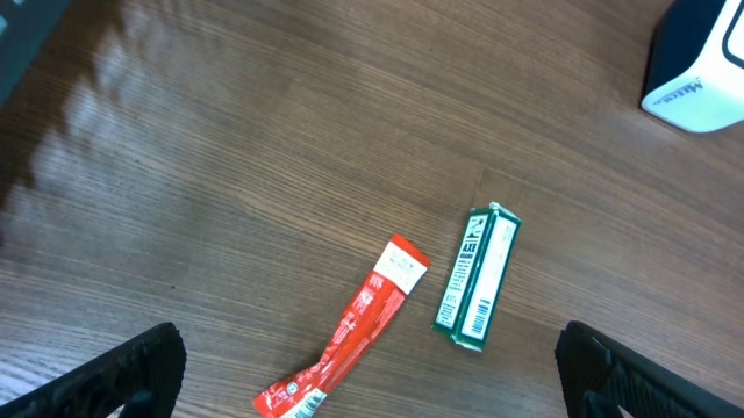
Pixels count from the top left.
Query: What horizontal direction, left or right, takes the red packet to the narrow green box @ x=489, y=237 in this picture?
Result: right
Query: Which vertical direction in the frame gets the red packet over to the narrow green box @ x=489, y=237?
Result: up
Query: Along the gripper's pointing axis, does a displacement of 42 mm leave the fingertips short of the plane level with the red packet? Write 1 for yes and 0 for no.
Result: 1
